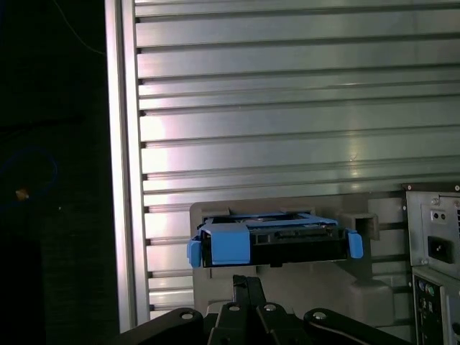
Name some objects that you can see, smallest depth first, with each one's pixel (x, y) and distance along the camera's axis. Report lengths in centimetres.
- blue black hard drive caddy: [277, 239], 19.5 cm
- small orange object: [22, 195], 112.7 cm
- blue cable: [9, 162], 113.0 cm

